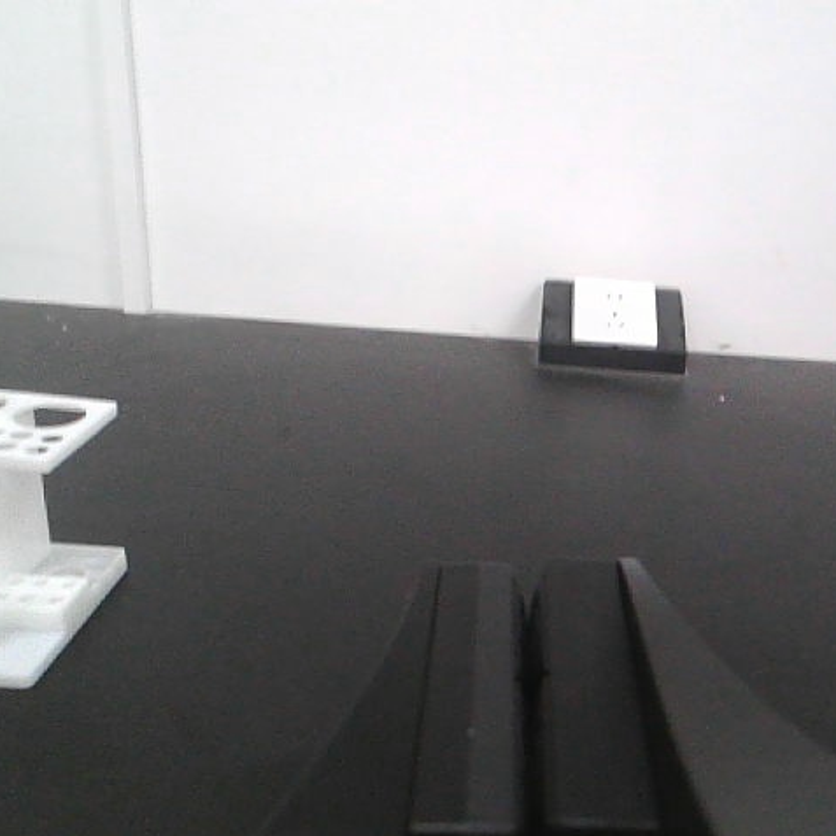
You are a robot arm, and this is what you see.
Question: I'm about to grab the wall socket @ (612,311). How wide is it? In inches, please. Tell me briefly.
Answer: Maybe 3.3 inches.

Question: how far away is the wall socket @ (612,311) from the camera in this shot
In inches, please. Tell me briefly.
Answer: 34.0 inches, roughly.

